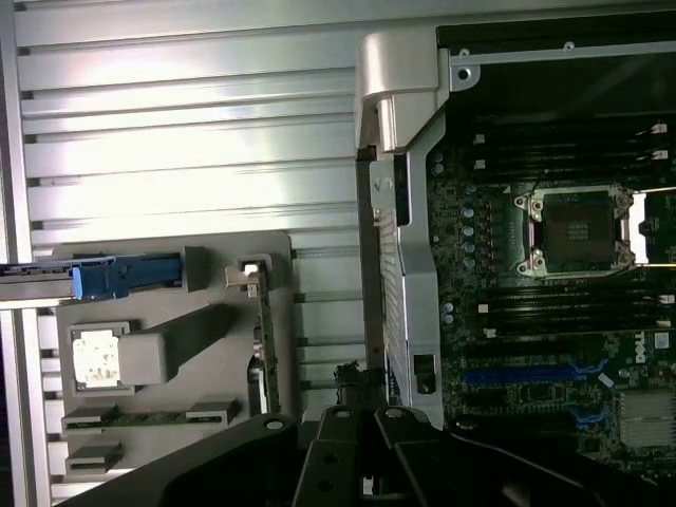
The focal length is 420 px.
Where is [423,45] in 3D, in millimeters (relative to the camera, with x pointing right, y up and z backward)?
(41, 102, -198)

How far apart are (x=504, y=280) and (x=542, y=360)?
75mm

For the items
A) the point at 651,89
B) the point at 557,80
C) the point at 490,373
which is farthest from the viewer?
the point at 490,373

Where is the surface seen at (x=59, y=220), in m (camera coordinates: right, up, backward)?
(-0.258, 0.036, -0.383)

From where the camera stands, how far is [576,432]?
0.349 meters

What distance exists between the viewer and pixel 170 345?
241 millimetres

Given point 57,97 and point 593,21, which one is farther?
point 57,97

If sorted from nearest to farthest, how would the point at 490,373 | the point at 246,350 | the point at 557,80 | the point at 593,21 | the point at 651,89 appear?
the point at 593,21 < the point at 557,80 < the point at 651,89 < the point at 490,373 < the point at 246,350

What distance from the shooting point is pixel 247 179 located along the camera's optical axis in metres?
0.373

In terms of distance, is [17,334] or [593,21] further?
[17,334]

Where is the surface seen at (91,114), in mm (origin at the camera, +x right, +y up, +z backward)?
(-226, 133, -378)

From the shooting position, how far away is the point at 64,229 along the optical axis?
383 millimetres

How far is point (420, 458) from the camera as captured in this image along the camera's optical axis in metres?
0.085

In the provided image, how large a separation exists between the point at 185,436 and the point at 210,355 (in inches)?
3.08

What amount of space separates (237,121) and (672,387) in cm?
43.8

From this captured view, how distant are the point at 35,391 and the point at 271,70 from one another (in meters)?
0.370

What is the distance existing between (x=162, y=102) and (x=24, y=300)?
0.221 m

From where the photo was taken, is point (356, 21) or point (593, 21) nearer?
point (593, 21)

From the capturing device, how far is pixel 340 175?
368 millimetres

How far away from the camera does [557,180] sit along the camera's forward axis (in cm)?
34.2

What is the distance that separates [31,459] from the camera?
39.1 centimetres

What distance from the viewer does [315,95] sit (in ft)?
1.203

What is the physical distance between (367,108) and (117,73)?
279 millimetres
